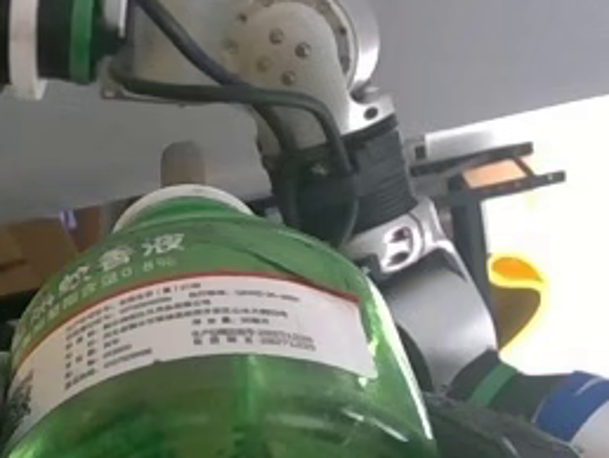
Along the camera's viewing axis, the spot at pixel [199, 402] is 7.1 centimeters out.
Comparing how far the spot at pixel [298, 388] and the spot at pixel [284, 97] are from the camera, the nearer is the spot at pixel [298, 388].
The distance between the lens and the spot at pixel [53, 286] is 9.2 centimeters.
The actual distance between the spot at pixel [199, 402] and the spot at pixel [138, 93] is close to 32.6 centimeters.
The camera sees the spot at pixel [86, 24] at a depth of 38.1 centimeters.
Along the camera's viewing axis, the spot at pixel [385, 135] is 39.6 centimeters out.
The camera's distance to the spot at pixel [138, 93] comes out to 38.4 centimeters.
